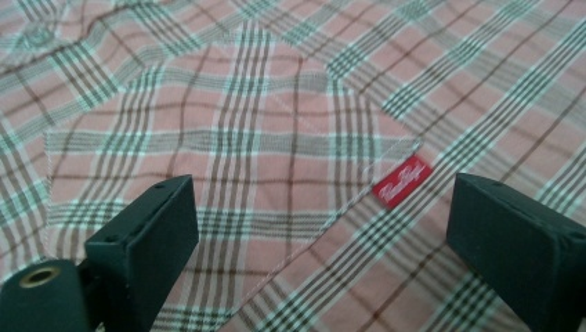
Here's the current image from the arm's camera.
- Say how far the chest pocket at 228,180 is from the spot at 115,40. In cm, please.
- approximately 9.9 cm
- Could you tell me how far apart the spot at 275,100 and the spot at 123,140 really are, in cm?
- approximately 6.4 cm
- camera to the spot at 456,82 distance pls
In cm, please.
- approximately 13.0 cm
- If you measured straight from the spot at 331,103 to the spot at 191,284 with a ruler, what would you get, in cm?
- approximately 8.5 cm
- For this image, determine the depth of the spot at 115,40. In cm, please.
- approximately 14.6 cm
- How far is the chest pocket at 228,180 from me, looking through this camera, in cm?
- approximately 10.9 cm
